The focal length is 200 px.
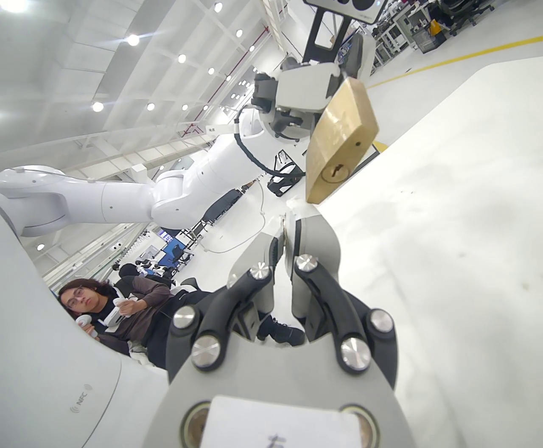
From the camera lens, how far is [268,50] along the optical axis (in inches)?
229.35

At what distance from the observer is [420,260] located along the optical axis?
0.830 feet

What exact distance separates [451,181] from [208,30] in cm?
579.4

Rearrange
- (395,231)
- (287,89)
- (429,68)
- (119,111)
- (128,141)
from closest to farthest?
1. (287,89)
2. (395,231)
3. (429,68)
4. (119,111)
5. (128,141)

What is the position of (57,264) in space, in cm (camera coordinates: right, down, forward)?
(-476.0, 111.0, 400.0)

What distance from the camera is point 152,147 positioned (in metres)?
5.419

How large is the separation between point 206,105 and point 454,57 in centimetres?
574.0

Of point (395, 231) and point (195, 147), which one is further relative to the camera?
point (195, 147)

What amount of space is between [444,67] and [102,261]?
7367 mm

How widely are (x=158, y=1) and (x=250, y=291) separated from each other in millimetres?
4729

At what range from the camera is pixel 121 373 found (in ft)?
1.051

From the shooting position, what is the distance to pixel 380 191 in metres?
0.421

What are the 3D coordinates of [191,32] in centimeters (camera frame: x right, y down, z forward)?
(-168.7, -369.7, 382.4)

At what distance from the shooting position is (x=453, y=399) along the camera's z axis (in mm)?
143

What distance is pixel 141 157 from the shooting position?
16.770 feet

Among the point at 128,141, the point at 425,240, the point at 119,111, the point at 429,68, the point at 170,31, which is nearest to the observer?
the point at 425,240

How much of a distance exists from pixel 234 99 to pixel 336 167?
22.963 ft

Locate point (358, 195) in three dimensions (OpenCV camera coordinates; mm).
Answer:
(203, -46, 478)

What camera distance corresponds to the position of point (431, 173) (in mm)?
342

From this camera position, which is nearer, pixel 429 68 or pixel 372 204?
pixel 372 204

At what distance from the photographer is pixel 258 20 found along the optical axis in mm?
5291

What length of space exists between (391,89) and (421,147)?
164.85 inches

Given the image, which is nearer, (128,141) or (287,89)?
(287,89)
